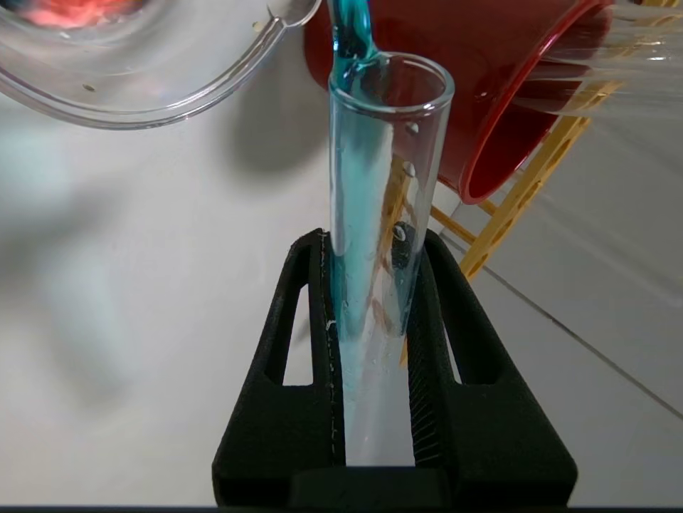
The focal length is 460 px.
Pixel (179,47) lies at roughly 14.9 cm from the camera.
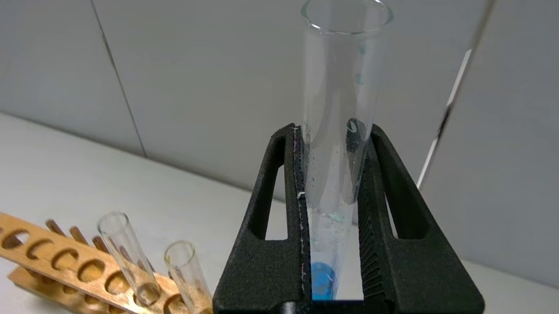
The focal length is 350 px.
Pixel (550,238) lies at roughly 34.5 cm from the camera.
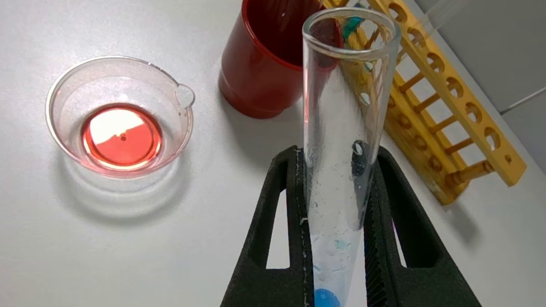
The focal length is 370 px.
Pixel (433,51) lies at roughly 34.1 cm from the camera.
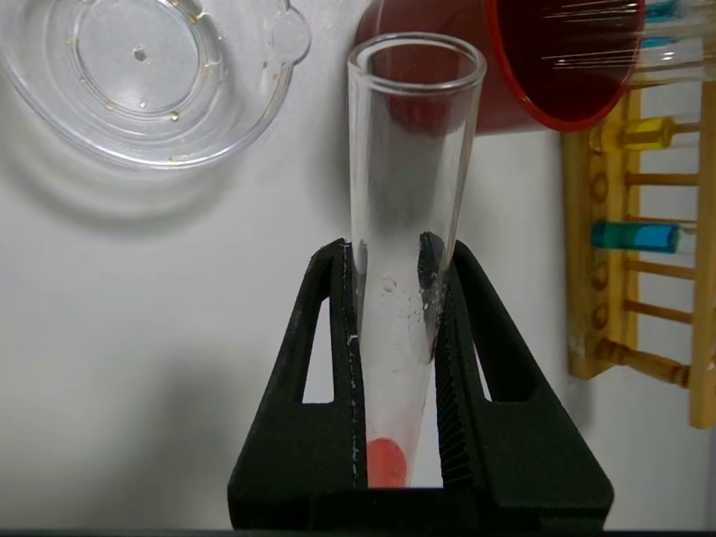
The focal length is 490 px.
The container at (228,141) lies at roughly 19.9 cm from the camera.
